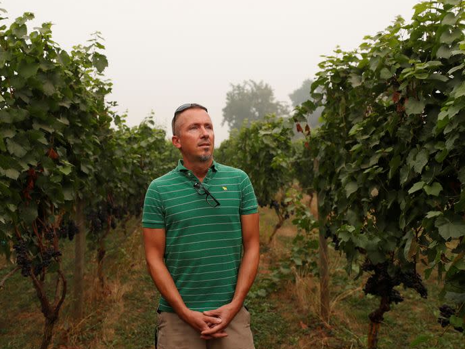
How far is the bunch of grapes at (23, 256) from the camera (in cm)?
303.5
